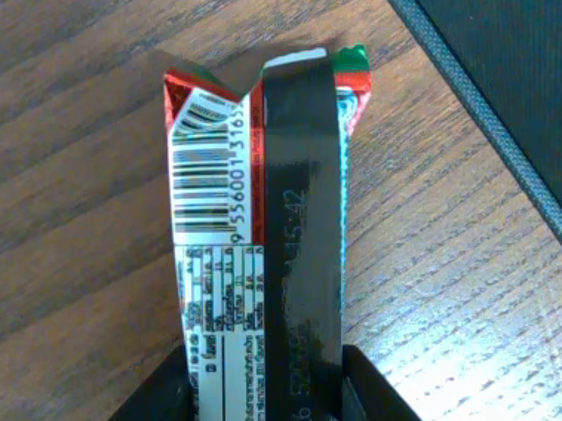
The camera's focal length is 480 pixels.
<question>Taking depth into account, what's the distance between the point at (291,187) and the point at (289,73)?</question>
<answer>1.9 cm</answer>
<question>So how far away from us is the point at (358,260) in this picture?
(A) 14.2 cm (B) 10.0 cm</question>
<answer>(B) 10.0 cm</answer>
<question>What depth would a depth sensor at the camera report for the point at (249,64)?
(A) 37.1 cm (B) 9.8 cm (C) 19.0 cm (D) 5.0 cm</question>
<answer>(B) 9.8 cm</answer>
